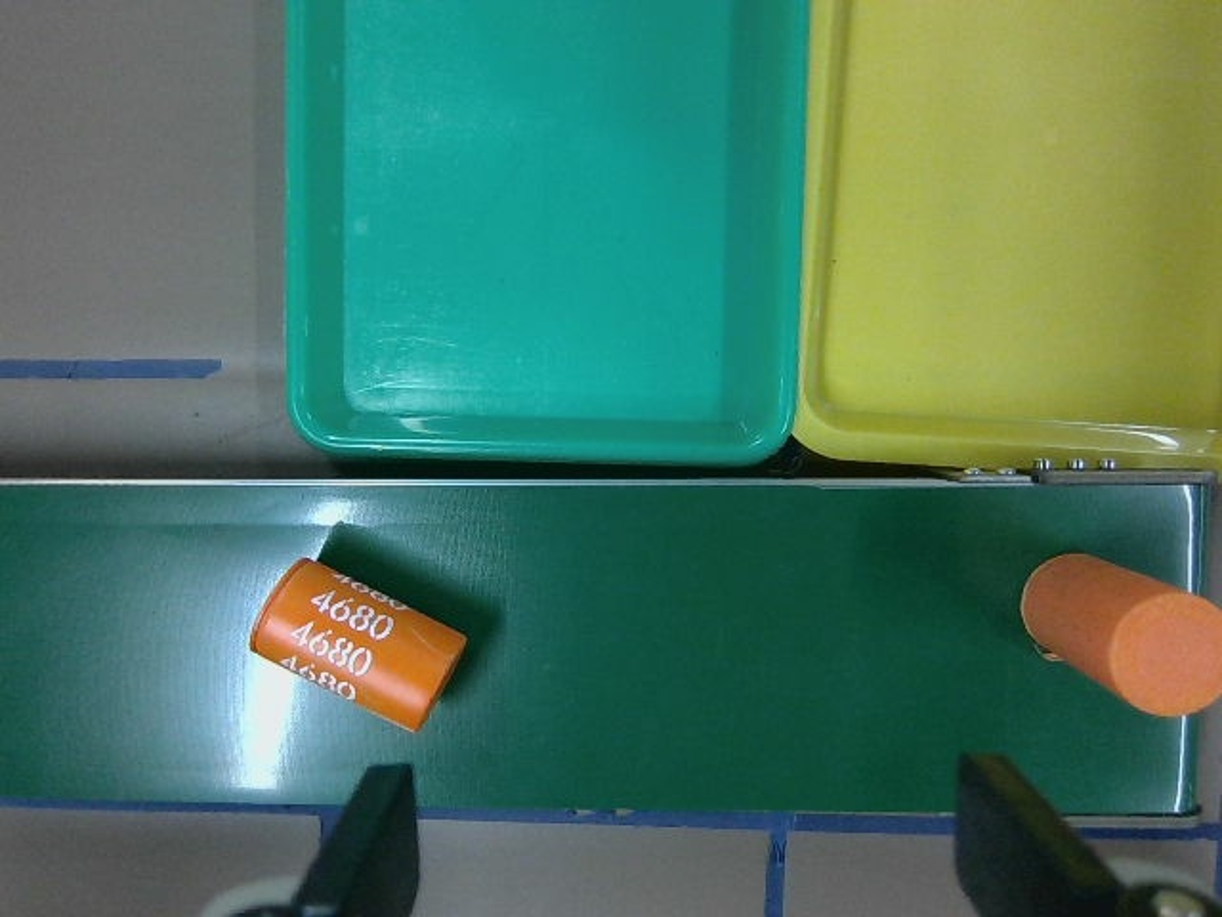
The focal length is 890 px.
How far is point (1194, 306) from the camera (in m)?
0.444
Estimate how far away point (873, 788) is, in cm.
39.8
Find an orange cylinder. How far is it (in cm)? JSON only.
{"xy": [350, 639], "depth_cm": 37.4}
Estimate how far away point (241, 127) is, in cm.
45.7
